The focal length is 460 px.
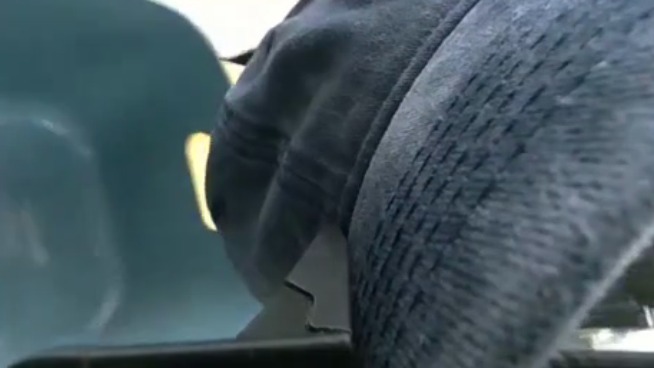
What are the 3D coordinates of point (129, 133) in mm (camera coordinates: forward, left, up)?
(305, 130, 33)

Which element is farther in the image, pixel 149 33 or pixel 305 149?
pixel 149 33

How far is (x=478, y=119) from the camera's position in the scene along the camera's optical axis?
0.230ft

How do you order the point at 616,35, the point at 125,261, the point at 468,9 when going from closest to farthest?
1. the point at 616,35
2. the point at 468,9
3. the point at 125,261

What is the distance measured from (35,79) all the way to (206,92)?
0.095 m

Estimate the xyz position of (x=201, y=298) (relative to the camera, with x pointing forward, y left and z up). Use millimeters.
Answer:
(283, 76, -69)

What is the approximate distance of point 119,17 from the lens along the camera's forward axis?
23.4cm

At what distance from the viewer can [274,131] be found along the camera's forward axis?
0.433 ft

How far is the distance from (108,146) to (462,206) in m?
0.300

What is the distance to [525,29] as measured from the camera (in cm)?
7.0

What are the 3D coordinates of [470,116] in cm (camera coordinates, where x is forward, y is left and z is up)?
(7.1, -2.2, 1.0)

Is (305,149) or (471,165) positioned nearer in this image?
(471,165)

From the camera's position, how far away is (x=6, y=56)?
232 millimetres

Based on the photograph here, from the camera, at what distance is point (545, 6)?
7.0 cm

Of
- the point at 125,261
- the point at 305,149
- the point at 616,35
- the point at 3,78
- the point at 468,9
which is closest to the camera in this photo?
the point at 616,35

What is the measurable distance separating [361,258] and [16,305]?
0.855ft

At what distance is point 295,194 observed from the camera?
117 mm

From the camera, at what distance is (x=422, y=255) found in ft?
0.221

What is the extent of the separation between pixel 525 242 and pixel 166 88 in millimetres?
265

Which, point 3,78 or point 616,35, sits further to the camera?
point 3,78

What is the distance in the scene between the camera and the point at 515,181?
62 mm

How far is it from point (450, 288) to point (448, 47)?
0.153ft
